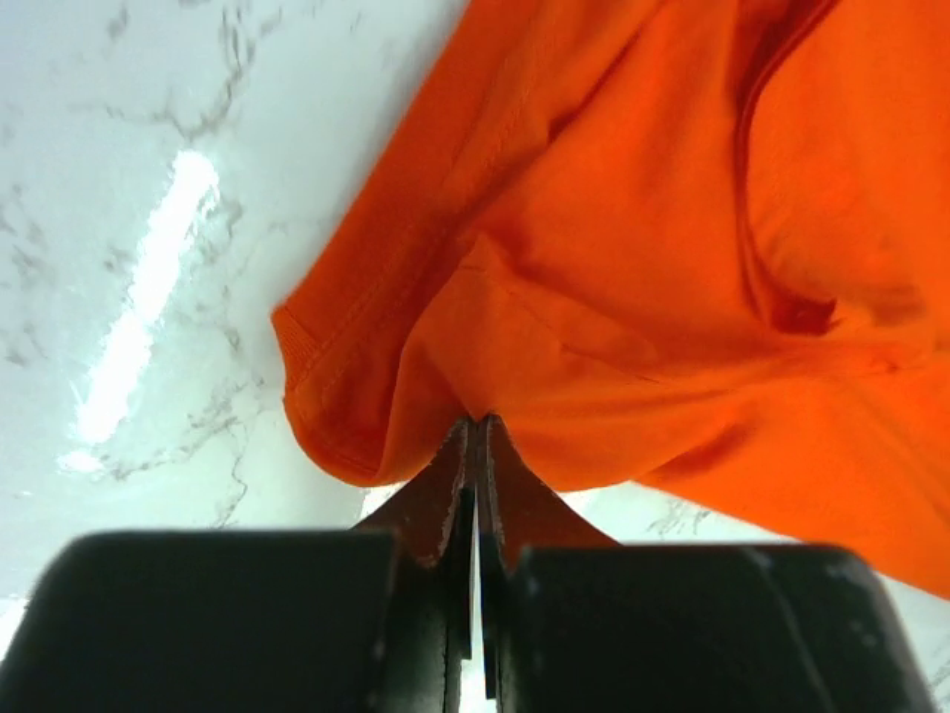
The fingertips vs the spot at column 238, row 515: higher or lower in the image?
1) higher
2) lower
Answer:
1)
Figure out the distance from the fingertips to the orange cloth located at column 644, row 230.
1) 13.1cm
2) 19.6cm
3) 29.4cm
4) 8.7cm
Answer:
4)
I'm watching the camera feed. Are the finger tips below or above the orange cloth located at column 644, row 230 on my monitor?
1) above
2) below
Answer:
2)
